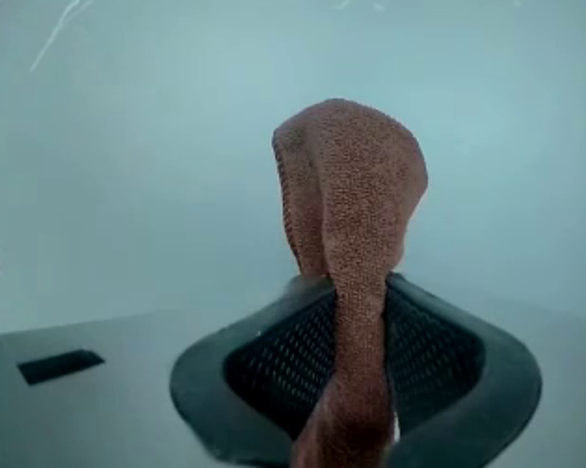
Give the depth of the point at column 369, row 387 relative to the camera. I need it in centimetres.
10.8

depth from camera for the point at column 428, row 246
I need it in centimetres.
17.2

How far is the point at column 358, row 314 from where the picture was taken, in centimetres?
10.1

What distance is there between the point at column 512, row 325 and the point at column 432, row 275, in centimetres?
6.5

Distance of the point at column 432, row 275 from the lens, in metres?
0.171

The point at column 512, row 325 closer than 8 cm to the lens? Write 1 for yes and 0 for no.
0

